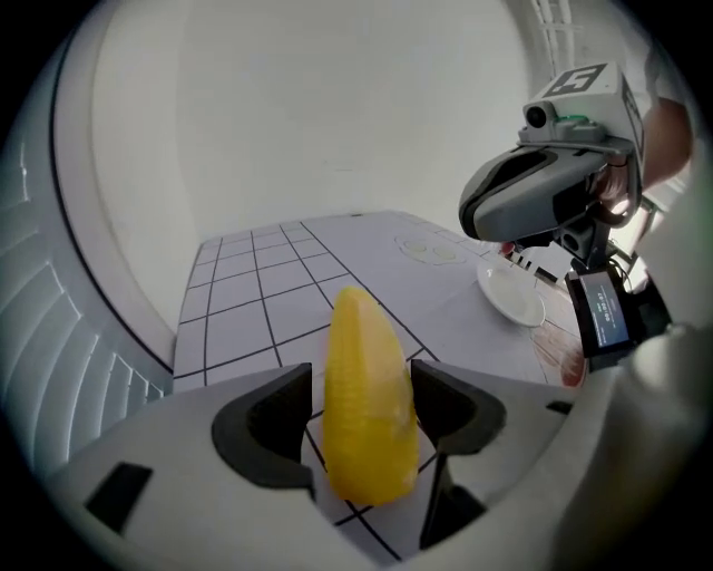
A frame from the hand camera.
- distance from camera to the white plate at x=515, y=299?
- 21 cm
- Determine whether point x=433, y=311 or point x=320, y=210 is closer to the camera.
- Point x=433, y=311
- If you stretched a string from point x=379, y=289 straight to the white plate at x=515, y=299, how long would it be?
- 22 cm
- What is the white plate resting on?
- The white table surface
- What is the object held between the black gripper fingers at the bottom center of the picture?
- It is a yellow corn cob.
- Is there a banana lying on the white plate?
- No, the white plate is empty.
